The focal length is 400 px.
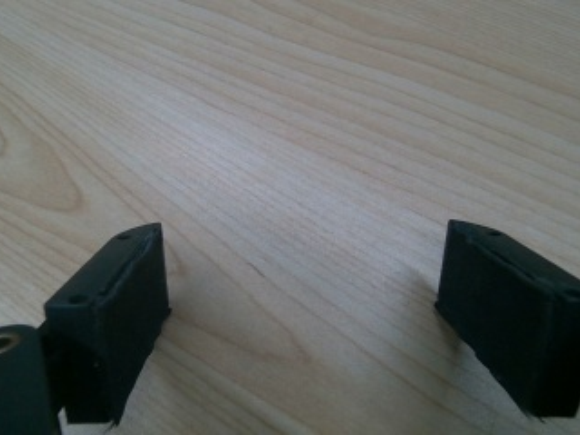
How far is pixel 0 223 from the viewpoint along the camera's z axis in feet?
0.39

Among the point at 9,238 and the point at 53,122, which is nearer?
the point at 9,238

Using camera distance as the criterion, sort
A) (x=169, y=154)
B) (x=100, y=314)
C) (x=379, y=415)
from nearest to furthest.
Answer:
(x=100, y=314) → (x=379, y=415) → (x=169, y=154)

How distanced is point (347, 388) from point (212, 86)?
0.370 feet

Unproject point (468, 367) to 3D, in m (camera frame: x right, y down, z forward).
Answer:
(0.047, 0.039, 0.105)

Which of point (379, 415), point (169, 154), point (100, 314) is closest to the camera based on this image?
point (100, 314)

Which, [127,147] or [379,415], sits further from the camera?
[127,147]

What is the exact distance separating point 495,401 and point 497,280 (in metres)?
0.05

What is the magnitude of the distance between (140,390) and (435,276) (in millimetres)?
87

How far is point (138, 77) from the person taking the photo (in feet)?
0.49

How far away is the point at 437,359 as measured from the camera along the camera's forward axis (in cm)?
10.6

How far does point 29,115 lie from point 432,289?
0.15 meters

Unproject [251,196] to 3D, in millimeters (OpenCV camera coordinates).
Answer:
(-13, -7, 127)

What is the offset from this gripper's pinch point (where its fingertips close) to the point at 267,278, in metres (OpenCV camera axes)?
(-0.010, 0.011, 0.002)

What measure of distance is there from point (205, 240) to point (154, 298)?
39 mm

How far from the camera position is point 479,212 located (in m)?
0.13

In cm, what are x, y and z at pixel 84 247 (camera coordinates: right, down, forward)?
(-6.3, 0.9, 11.7)

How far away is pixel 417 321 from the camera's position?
11.0 cm

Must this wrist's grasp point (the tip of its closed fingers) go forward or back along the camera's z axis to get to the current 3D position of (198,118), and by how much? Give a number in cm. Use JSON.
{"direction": "forward", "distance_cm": 2.7}

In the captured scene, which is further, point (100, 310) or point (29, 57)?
point (29, 57)

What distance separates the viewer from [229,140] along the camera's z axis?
13.6 cm

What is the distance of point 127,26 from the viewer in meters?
0.16

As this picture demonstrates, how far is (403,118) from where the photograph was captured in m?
0.14

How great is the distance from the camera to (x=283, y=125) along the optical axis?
13.9 cm

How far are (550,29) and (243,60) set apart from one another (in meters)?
0.13

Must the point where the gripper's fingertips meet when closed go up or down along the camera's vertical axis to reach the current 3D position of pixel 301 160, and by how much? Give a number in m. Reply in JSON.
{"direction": "up", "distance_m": 0.026}

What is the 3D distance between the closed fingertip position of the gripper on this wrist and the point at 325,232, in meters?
0.01
